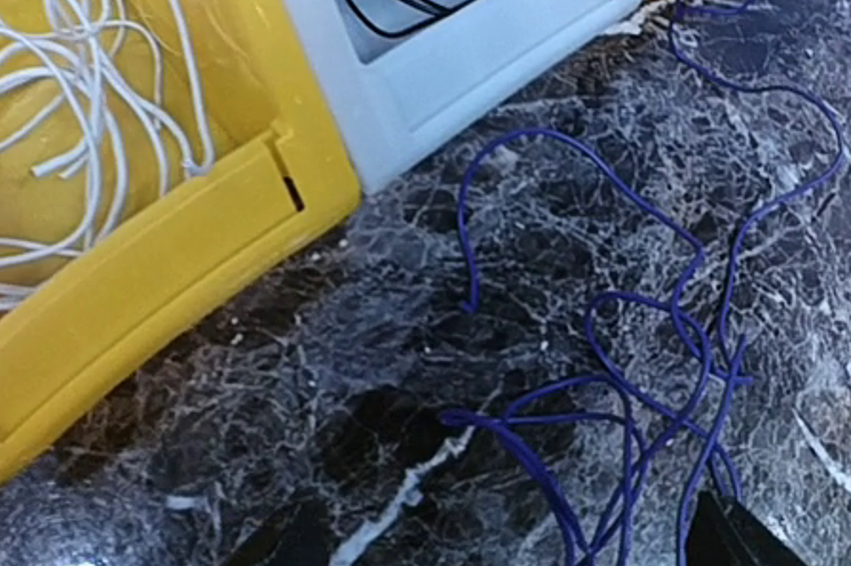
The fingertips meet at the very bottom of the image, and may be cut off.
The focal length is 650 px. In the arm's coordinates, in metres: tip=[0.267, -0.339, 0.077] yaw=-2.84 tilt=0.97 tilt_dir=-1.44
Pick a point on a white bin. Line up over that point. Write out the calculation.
White bin: at (405, 95)
Where the gripper would land: (446, 539)
Gap right in the image: about -0.019 m
Gap up in the image: about 0.101 m
Image right, in the arm's axes = (cos(yaw), sin(yaw)) = (cos(-2.84), sin(-2.84)) = (-0.955, -0.297)
Image up, in the arm's axes = (-sin(yaw), cos(yaw)) = (0.297, -0.955)
Move = gap right * image right + gap up * image up = -0.019 * (-0.955, -0.297) + 0.101 * (0.297, -0.955) = (0.048, -0.091) m
New position = tip + move = (0.267, -0.339) + (0.048, -0.091) = (0.315, -0.430) m
Length of the move = sqrt(0.048^2 + (-0.091)^2) = 0.103 m
Lined up before the move (within 0.02 m)? 0.103 >= 0.02, so no
